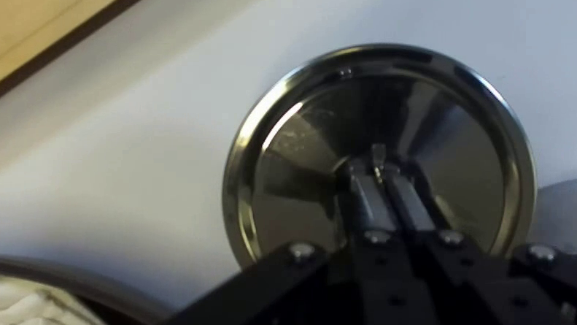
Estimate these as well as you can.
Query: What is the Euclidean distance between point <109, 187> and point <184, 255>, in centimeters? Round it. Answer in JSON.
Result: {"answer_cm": 5}
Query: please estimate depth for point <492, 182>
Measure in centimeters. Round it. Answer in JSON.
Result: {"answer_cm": 19}
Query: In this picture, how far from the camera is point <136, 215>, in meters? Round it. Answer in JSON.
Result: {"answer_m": 0.25}
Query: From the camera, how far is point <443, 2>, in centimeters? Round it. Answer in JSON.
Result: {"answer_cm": 23}
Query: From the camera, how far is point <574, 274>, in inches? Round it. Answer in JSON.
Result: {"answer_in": 5}
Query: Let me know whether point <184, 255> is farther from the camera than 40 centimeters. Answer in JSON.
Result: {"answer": false}
